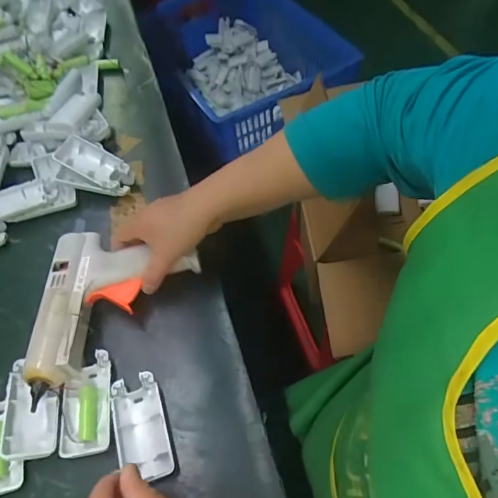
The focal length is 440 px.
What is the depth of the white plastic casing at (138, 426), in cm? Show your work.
Edges: (138, 373), (161, 478)
Real span ≈ 9.9 cm
Span in pixels = √((161 - 138)² + (478 - 373)²) = 107 px
Depth = focal length · real span / span in pixels = 440 · 9.9 / 107 = 40.7 cm
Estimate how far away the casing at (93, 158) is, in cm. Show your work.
Edges: (62, 144), (132, 184)
Real span ≈ 10.6 cm
Span in pixels = √((132 - 62)² + (184 - 144)²) = 81 px
Depth = focal length · real span / span in pixels = 440 · 10.6 / 81 = 57.6 cm
